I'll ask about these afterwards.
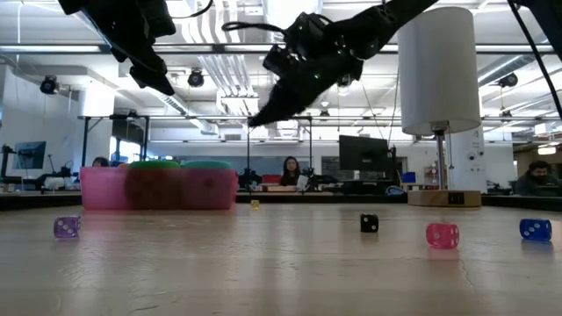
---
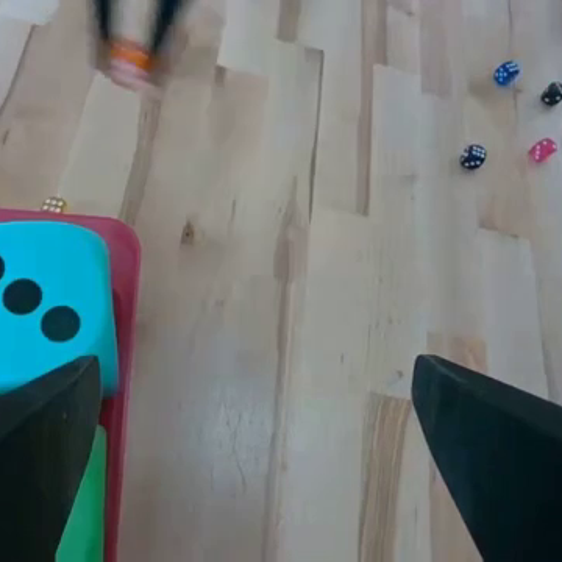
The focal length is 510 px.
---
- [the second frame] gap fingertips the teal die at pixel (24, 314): 15 cm
